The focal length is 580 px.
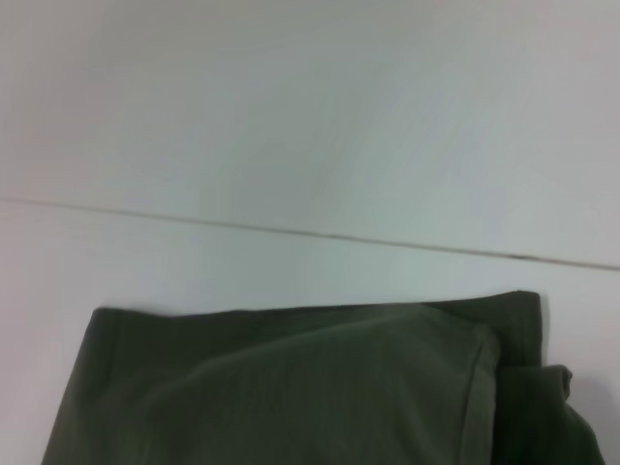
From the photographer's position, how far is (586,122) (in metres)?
0.38

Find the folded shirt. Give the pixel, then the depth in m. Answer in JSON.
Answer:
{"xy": [310, 387], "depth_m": 0.318}

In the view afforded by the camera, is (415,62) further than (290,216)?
Yes

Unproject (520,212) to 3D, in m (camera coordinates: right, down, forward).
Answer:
(0.123, -0.013, 0.354)

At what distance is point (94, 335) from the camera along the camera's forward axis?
380 millimetres

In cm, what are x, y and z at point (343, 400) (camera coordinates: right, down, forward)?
(1.5, 8.7, 30.9)

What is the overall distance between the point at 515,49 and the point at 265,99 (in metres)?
0.20

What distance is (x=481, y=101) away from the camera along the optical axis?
16.49 inches

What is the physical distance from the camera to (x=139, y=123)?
51.0 centimetres

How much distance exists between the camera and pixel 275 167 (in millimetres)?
433

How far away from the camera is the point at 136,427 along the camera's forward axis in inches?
12.99

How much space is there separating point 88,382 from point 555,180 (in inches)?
12.21

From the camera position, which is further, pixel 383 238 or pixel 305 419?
pixel 383 238

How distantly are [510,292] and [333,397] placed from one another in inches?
4.42

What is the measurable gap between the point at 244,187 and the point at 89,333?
5.67 inches

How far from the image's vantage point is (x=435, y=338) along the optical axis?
0.32 metres

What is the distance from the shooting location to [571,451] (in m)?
0.27

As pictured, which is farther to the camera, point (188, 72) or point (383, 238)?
point (188, 72)
